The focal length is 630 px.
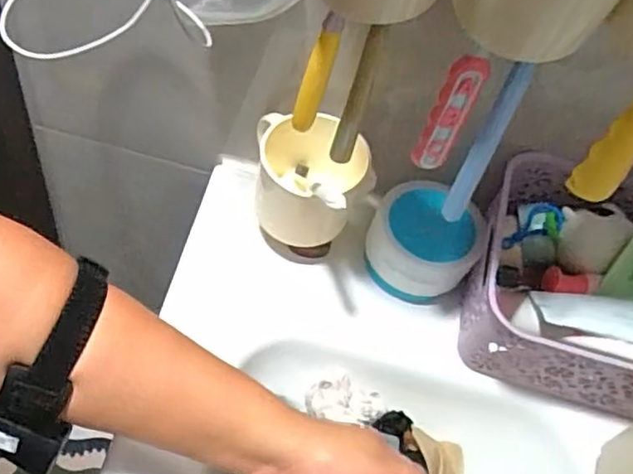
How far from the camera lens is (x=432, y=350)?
56.0cm

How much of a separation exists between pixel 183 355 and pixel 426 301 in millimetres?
273

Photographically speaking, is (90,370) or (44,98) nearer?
(90,370)

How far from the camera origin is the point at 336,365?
555mm

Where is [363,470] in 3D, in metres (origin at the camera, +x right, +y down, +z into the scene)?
(0.024, 0.132, 0.368)

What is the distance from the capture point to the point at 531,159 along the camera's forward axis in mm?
538

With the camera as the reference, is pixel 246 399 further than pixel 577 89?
No

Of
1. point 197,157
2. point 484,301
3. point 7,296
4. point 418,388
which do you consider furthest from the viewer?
point 197,157

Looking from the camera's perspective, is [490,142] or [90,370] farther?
[490,142]

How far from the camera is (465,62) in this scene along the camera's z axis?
33.4cm

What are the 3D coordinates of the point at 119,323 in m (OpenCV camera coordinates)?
(-0.109, 0.048, 0.336)

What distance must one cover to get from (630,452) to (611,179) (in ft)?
0.705

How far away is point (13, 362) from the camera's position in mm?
310

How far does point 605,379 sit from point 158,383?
33.0 cm

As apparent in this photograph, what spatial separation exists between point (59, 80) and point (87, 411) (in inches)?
14.11

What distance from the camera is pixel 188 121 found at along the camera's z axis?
587 mm

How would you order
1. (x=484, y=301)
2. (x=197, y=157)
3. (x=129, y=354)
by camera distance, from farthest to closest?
(x=197, y=157) → (x=484, y=301) → (x=129, y=354)

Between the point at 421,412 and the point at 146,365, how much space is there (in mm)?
300

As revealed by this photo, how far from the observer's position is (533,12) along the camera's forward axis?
29.5 cm

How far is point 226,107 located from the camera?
1.856 feet

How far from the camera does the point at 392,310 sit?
56.8 centimetres

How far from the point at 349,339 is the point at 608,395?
0.642 feet

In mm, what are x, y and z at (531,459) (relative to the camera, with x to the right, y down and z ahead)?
(176, 187, 568)
